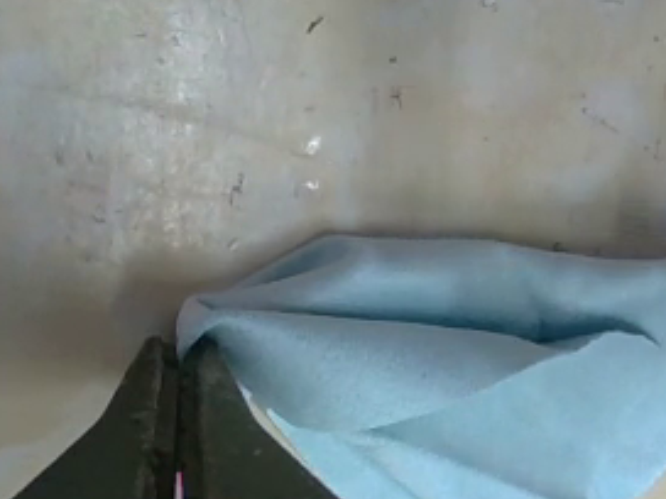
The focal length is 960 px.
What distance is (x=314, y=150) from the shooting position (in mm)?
154

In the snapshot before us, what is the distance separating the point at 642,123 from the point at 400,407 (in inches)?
3.06

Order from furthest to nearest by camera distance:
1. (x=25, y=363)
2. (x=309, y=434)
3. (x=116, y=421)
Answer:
1. (x=309, y=434)
2. (x=25, y=363)
3. (x=116, y=421)

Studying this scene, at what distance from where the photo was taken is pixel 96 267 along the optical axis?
140 mm

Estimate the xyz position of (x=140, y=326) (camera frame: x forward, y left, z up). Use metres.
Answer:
(0.147, 0.030, -0.012)

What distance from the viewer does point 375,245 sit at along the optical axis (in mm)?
159

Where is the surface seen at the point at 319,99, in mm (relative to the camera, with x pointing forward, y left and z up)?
(152, 2, 24)

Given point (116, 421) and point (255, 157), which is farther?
point (255, 157)

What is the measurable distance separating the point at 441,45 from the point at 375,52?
0.042ft

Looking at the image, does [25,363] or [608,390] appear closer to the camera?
[25,363]

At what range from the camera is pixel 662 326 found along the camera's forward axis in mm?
192

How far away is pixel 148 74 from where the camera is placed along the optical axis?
136 mm

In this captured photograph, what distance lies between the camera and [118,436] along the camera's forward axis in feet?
0.331

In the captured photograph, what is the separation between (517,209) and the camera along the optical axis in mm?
181

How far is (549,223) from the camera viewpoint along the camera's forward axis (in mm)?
186

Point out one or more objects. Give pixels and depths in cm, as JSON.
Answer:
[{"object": "blue cloth", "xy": [483, 392], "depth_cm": 16.9}]

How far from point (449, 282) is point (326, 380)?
0.099ft

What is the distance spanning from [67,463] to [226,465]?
0.053 ft
